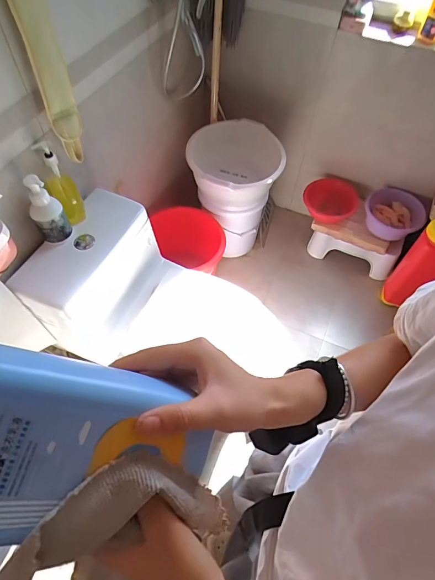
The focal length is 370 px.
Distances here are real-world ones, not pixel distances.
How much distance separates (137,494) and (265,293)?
164.4 cm

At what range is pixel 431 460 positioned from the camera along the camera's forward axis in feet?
0.723

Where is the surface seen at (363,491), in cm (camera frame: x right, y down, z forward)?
(10.1, 13.9, 25.6)

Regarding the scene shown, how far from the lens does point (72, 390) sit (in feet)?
0.660

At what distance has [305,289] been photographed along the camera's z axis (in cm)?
191.5

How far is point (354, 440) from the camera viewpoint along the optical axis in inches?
11.40

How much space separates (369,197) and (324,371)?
1644 millimetres

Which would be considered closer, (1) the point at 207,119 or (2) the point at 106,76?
(2) the point at 106,76

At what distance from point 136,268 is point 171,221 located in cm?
50.3

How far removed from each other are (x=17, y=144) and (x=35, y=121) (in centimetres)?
7.0

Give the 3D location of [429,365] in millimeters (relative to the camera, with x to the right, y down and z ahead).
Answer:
(153, 55, 269)

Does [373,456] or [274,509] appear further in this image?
[274,509]

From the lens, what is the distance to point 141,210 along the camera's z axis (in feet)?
3.865

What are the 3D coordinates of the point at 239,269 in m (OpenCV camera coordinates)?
(0.111, -0.100, 1.845)

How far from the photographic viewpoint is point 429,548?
8.12 inches

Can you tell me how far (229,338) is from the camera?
155.5 centimetres

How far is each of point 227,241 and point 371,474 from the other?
5.117ft

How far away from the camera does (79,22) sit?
1.187 meters

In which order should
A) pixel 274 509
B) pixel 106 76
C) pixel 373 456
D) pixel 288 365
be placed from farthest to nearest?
pixel 288 365, pixel 106 76, pixel 274 509, pixel 373 456

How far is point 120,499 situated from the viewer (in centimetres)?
21.0

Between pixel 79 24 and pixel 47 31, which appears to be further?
pixel 79 24

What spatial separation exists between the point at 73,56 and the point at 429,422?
1.501 m

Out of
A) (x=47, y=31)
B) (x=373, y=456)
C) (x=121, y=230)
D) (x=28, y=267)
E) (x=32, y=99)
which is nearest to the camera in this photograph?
(x=373, y=456)
